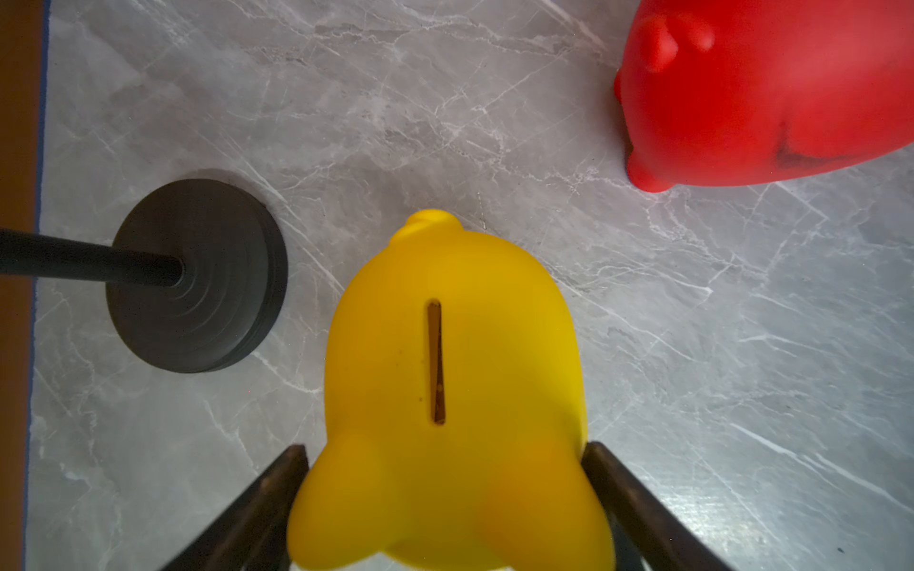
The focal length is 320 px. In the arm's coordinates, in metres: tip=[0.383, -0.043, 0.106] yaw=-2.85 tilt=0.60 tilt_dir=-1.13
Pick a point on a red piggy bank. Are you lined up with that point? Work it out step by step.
Red piggy bank: pixel (763, 90)
Spot straight below the gripper: (463, 393)
Error right in the image ~ 0.102 m
Error up in the image ~ 0.108 m
Image right, in the arm's axes = (cos(yaw), sin(yaw)) = (cos(-2.85), sin(-2.85)) = (-0.958, -0.287)
Image up, in the arm's axes = (-sin(yaw), cos(yaw)) = (0.287, -0.958)
Move = error right * image right + error up * image up = 0.102 * (-0.958, -0.287) + 0.108 * (0.287, -0.958) = (-0.067, -0.133) m
Target = tip + move = (0.383, -0.043) + (-0.067, -0.133) = (0.316, -0.176) m
Length of the move = sqrt((-0.067)**2 + (-0.133)**2) = 0.149 m
Lined up (within 0.02 m)? 0.149 >= 0.02, so no
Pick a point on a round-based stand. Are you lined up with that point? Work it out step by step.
Round-based stand: pixel (192, 326)
Spot straight below the gripper: (463, 393)
Error right in the image ~ -0.157 m
Error up in the image ~ 0.038 m
Image right, in the arm's axes = (cos(yaw), sin(yaw)) = (cos(-2.85), sin(-2.85)) = (-0.958, -0.287)
Image up, in the arm's axes = (-sin(yaw), cos(yaw)) = (0.287, -0.958)
Move = error right * image right + error up * image up = -0.157 * (-0.958, -0.287) + 0.038 * (0.287, -0.958) = (0.161, 0.009) m
Target = tip + move = (0.383, -0.043) + (0.161, 0.009) = (0.544, -0.034) m
Length of the move = sqrt(0.161**2 + 0.009**2) = 0.161 m
Lined up (within 0.02 m)? 0.161 >= 0.02, so no
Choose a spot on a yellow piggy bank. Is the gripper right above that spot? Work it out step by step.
Yellow piggy bank: pixel (464, 389)
Spot straight below the gripper: (463, 393)
Error right in the image ~ 0.007 m
Error up in the image ~ 0.023 m
Image right, in the arm's axes = (cos(yaw), sin(yaw)) = (cos(-2.85), sin(-2.85)) = (-0.958, -0.287)
Image up, in the arm's axes = (-sin(yaw), cos(yaw)) = (0.287, -0.958)
Move = error right * image right + error up * image up = 0.007 * (-0.958, -0.287) + 0.023 * (0.287, -0.958) = (0.000, -0.024) m
Target = tip + move = (0.383, -0.043) + (0.000, -0.024) = (0.383, -0.067) m
Length of the move = sqrt(0.000**2 + (-0.024)**2) = 0.024 m
Lined up (within 0.02 m)? 0.024 >= 0.02, so no
